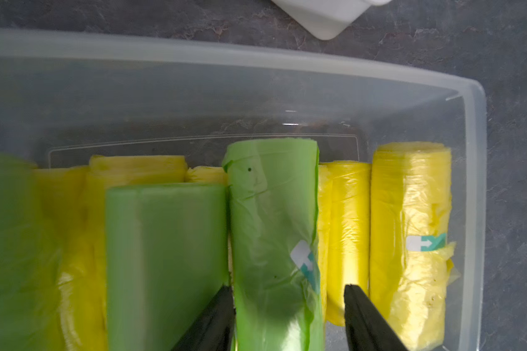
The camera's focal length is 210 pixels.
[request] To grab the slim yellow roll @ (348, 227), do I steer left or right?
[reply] Right
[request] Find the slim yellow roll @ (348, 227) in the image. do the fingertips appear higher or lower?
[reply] Lower
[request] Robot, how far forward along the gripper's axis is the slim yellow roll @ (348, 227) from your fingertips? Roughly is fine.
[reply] About 3 inches
